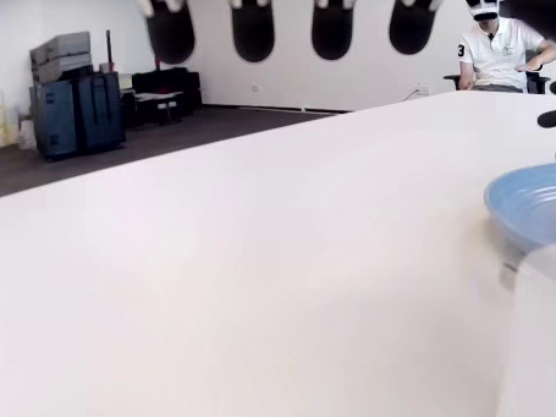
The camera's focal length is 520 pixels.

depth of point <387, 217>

30.4 centimeters.

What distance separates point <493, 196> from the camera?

24.9 centimeters.

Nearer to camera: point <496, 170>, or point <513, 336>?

Point <513, 336>.

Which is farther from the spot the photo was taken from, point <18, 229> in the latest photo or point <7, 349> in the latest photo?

Point <18, 229> in the latest photo.

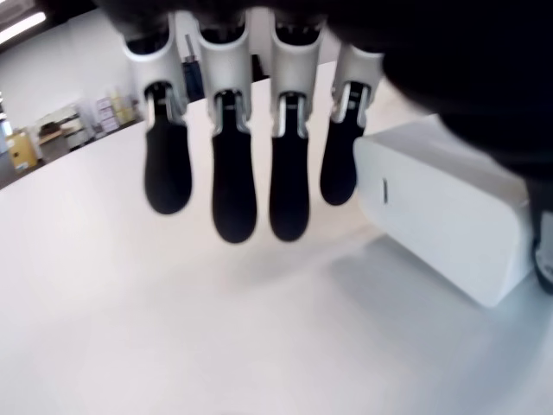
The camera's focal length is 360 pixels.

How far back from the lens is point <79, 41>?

462.9 centimeters.

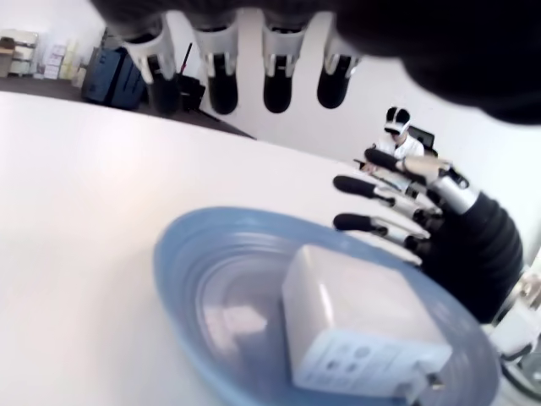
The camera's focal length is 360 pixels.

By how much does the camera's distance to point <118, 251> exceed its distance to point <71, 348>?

6.6 centimeters.

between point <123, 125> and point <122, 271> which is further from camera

Point <123, 125>.

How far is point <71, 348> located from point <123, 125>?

37.6 centimeters.

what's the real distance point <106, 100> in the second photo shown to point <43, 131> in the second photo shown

127.4 centimeters.

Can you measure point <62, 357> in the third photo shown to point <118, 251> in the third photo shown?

7.6 centimeters.

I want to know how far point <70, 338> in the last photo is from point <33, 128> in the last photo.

27.2 centimeters.

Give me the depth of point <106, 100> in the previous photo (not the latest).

541.0 centimeters.

